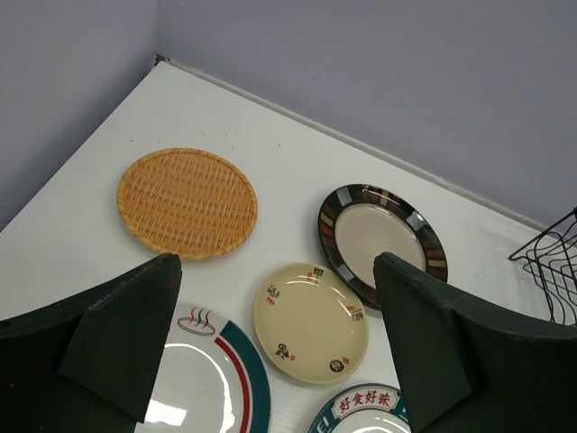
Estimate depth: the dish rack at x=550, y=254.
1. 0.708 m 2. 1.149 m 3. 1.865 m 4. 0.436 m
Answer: 1
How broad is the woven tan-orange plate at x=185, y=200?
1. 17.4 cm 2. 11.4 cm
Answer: 1
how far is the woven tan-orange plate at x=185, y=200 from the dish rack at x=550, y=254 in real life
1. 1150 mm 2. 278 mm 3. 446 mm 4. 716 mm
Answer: 4
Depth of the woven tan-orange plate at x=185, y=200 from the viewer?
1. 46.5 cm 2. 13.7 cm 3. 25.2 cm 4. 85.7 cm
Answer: 1
